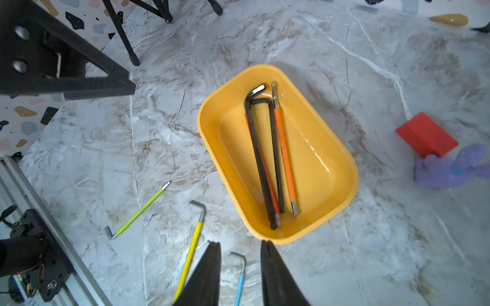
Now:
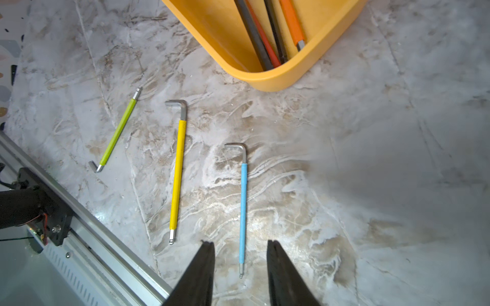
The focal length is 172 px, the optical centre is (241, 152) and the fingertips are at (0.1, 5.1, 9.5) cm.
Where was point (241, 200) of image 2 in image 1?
[234, 303]
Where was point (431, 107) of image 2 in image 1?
[365, 272]
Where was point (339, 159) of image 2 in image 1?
[308, 291]
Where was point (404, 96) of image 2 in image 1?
[351, 259]
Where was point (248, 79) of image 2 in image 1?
[260, 235]
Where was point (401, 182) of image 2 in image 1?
out of view
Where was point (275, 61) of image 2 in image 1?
[276, 210]
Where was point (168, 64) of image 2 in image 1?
[197, 172]
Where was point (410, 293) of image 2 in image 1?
out of view
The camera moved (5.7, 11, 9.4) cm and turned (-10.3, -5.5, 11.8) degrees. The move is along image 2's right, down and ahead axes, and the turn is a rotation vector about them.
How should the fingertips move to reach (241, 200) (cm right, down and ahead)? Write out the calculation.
In image 1: (234, 303)
Lens distortion: small, but non-square pixels can throw off triangulation
Depth by eye: about 20.3 cm
Right of the camera: about 0.0 cm
Down from the camera: about 5.4 cm
From the fingertips = (right, down, depth) - fingertips = (0.0, 5.4, 20.3) - (0.1, 5.1, 9.5) = (-0.1, 0.3, 10.8) cm
If I closed now, would that point be between the fingertips? no
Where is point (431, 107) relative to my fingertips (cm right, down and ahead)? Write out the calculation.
In image 1: (365, 272)
Lens distortion: small, but non-square pixels can throw off triangulation
Depth by eye: about 14.9 cm
Right of the camera: about 16.5 cm
Down from the camera: about -3.6 cm
From the fingertips = (right, down, depth) - fingertips = (16.5, -3.6, 14.9) - (0.1, 5.1, 9.5) = (16.4, -8.7, 5.4) cm
If I closed now, would that point be between the fingertips? no
